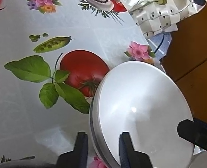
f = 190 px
Input: Out of the spot at (20,130) and the spot at (82,26), which is closer in?
Output: The spot at (20,130)
Input: Give the depth of the spot at (18,56) relative to the camera.
Output: Approximately 196mm
Input: What depth would a depth sensor at the camera report for the spot at (91,29)?
Output: Approximately 271mm
Input: How much distance separates the camera from the spot at (49,113)?
Output: Approximately 184mm
Input: What's the z-distance of the spot at (123,2) from the camera?
Output: Approximately 488mm
Input: So how far is the spot at (20,130) from the spot at (49,113)?
Output: Approximately 35mm
Input: how far away is the spot at (205,120) from the camera in this shot
Output: Approximately 874mm
Input: Q: distance between the spot at (205,120) and the spot at (18,56)?
Output: Approximately 963mm
